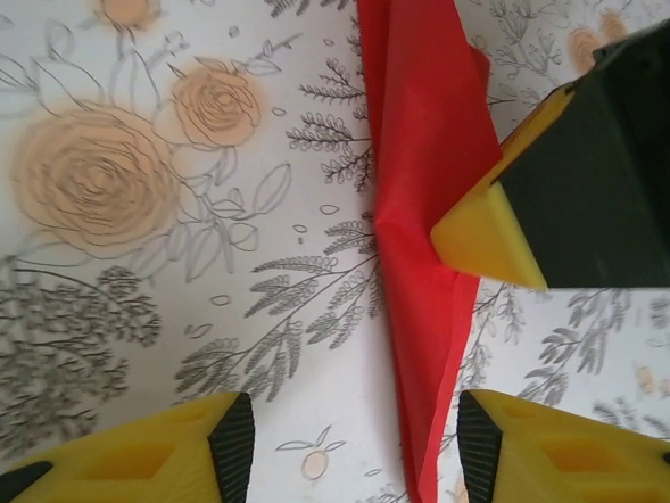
The spot at x=349, y=464 or the spot at x=189, y=472, farther from camera? Use a full sentence.
Answer:
Comparing the spot at x=349, y=464 with the spot at x=189, y=472, the object at greater depth is the spot at x=349, y=464.
The spot at x=663, y=315 or the spot at x=74, y=3, farther from camera? Use a full sentence.
Answer:
Comparing the spot at x=663, y=315 with the spot at x=74, y=3, the object at greater depth is the spot at x=663, y=315.
The spot at x=56, y=336 or the spot at x=439, y=43, farther from camera? Use a full sentence.
Answer:
Comparing the spot at x=56, y=336 with the spot at x=439, y=43, the object at greater depth is the spot at x=439, y=43.
How far apart, point to point, are the spot at x=349, y=464 and the spot at x=56, y=336 (centimetres)? Roughly is fine. Use a full sentence.
Answer:
From the spot at x=349, y=464 to the spot at x=56, y=336 it is 9 cm.
What's the camera depth reading for the spot at x=175, y=208 (centimetres)? Roughly is fine. Use a full sentence.
Answer:
The spot at x=175, y=208 is at a depth of 13 cm.
